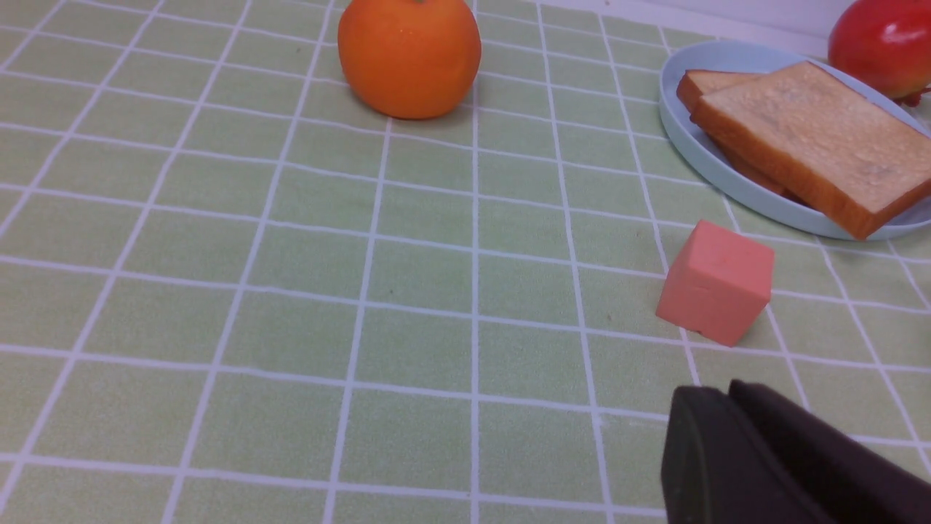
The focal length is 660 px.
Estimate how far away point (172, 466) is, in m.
0.216
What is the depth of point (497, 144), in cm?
36.9
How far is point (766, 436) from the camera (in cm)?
9.7
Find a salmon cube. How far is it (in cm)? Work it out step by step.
Location: (716, 281)
Edge pixels: (699, 332), (741, 235)
Span in the image = √((741 − 699)² + (332 − 235)²) = 106 px
Physical span ≈ 4.8 cm
Distance = focal length × physical span / span in the image = 660 × 4.8 / 106 = 29.9 cm
